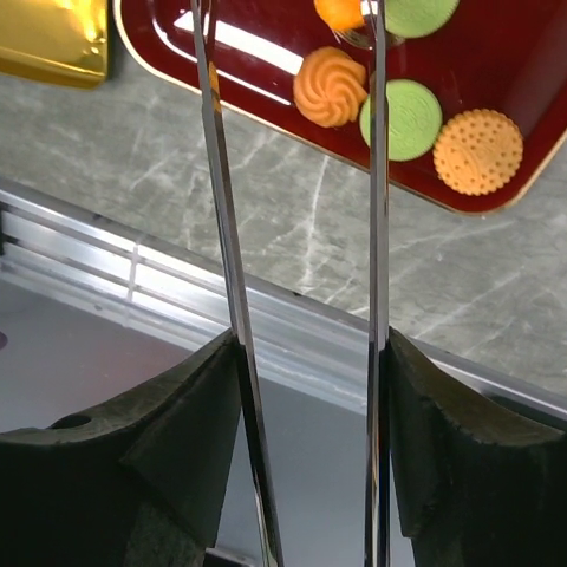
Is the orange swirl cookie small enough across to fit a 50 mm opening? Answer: yes
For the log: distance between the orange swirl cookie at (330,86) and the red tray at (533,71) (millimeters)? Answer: 106 mm
